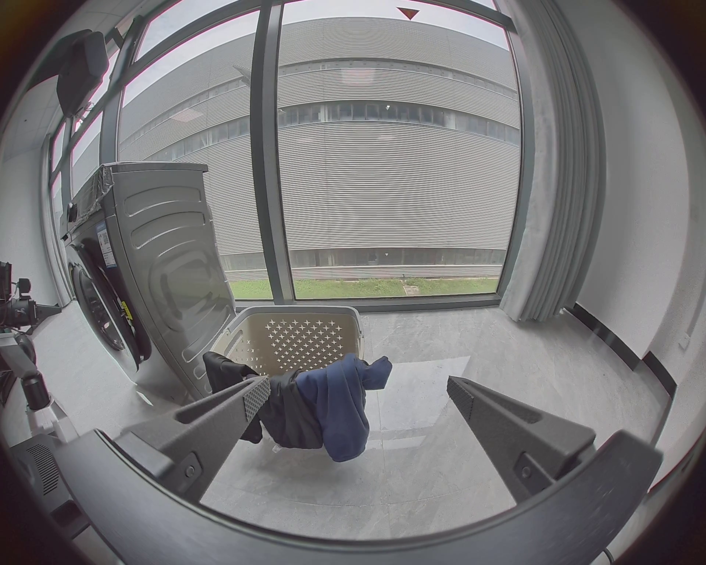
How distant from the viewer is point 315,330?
60.7cm

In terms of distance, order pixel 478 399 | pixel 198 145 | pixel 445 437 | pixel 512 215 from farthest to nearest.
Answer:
pixel 512 215 → pixel 198 145 → pixel 445 437 → pixel 478 399

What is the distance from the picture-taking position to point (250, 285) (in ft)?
3.773

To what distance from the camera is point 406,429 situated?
0.521m

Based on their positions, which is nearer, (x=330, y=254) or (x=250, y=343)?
(x=250, y=343)

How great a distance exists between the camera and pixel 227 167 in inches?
32.53

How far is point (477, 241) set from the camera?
1051mm

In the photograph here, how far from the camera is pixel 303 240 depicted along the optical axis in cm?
104.6

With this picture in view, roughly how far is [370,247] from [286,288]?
1.747 feet

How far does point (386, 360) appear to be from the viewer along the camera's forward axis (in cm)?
40.5

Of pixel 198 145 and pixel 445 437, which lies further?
pixel 198 145

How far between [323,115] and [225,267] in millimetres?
1051

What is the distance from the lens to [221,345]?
0.432m

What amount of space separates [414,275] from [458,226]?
395mm

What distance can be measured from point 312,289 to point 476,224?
3.549 ft

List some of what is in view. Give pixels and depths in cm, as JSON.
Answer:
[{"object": "basket", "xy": [295, 341], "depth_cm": 62.8}]

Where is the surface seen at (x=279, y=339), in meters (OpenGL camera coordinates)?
(-0.256, -0.197, -0.626)

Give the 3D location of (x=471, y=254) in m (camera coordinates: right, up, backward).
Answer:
(0.745, 0.175, -1.089)
